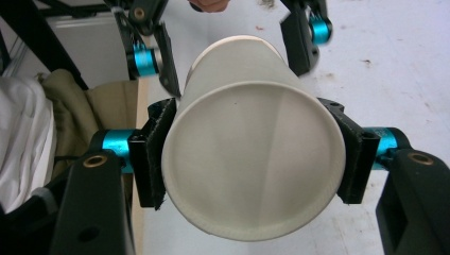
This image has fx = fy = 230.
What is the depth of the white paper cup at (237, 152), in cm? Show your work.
Real size ~ 5.8 cm
Edge pixels: (176, 205), (307, 93)
Size in the image = sqrt((307 - 176)**2 + (205 - 93)**2) = 172 px
Depth = focal length * real size / size in the image = 230 * 5.8 / 172 = 7.8 cm
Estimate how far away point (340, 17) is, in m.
0.302
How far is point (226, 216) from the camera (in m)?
0.085
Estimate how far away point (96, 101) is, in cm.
36.2
